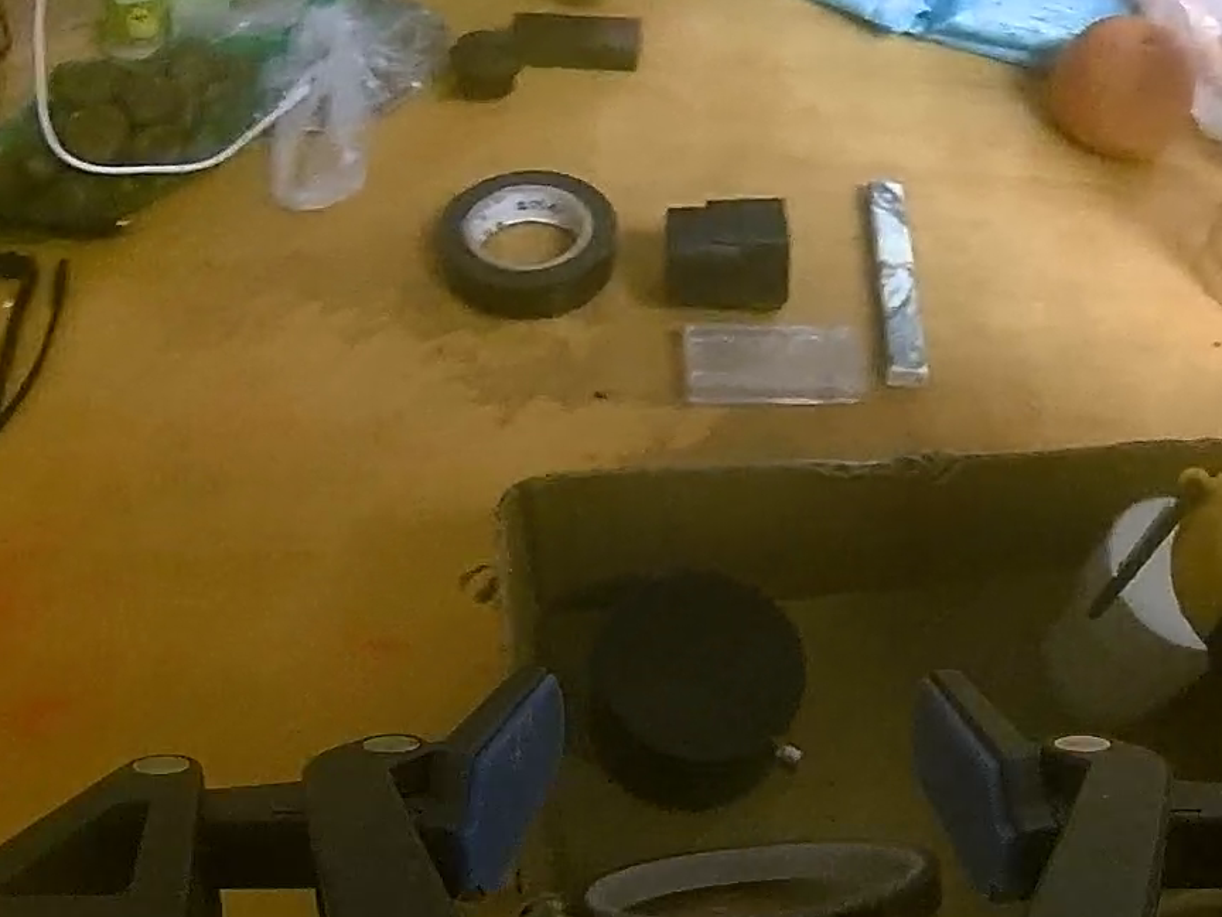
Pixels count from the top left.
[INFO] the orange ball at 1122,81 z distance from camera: 49 cm
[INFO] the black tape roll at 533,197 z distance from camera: 43 cm
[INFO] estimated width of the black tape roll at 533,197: 7 cm
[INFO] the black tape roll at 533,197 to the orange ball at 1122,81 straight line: 30 cm
